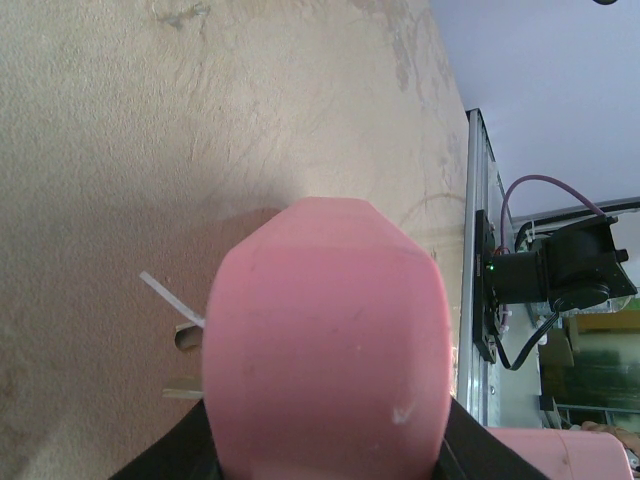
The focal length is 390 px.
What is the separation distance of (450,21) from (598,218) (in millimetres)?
335

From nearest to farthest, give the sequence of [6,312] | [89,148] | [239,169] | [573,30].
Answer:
[6,312] < [89,148] < [239,169] < [573,30]

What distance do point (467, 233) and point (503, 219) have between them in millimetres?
270

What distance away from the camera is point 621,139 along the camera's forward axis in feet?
2.144

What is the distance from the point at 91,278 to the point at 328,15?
0.697 ft

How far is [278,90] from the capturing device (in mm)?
182

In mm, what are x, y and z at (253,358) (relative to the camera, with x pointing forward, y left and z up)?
(59, 10, -18)

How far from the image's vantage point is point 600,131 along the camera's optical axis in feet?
2.134

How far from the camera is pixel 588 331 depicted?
4105 millimetres

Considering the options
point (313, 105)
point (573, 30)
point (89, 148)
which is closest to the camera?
point (89, 148)

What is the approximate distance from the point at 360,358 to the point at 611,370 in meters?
4.794

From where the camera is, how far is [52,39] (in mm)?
100

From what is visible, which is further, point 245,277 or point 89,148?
point 89,148

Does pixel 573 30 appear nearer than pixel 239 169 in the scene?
No

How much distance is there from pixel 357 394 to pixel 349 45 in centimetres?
25.1

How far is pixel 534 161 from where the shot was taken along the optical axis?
73.9 cm

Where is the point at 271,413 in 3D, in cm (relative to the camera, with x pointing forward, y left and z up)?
(6.0, 0.8, -2.7)

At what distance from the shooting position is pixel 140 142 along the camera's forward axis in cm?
11.8

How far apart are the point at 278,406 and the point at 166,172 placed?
9.1 cm

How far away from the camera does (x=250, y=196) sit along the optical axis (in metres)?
0.156

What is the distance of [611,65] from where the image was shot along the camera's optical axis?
55.8 centimetres

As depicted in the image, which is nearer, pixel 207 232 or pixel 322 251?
pixel 322 251

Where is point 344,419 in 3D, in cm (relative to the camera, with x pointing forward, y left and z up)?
(6.0, -0.4, -2.8)
